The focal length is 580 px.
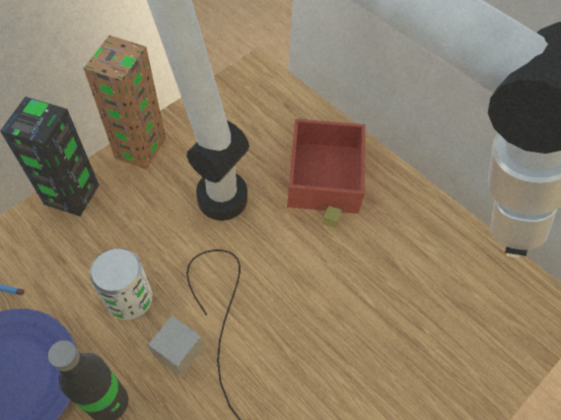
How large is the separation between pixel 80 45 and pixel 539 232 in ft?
3.59

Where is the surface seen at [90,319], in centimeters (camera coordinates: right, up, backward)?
(-29.7, -17.2, -88.9)

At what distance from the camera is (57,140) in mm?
843

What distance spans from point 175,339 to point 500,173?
51.3 centimetres

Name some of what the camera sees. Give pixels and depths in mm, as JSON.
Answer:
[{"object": "pen", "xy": [0, 287], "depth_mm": 900}, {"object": "bin", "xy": [327, 166], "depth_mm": 1055}, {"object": "plate", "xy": [0, 382], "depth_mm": 830}]

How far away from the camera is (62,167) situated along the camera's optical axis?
34.58 inches

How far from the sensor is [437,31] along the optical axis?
0.44 m

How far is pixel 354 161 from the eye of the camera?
106.3 cm

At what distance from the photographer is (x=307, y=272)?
94.6cm

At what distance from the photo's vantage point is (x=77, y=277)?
925mm

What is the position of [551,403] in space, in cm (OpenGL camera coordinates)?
(83.1, -59.5, -179.1)

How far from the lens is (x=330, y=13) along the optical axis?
3.775 ft

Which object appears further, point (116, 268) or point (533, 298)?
point (533, 298)

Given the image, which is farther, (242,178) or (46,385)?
(242,178)

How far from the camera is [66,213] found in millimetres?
986

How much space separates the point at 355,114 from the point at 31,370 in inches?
32.73

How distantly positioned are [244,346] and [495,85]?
0.57 metres
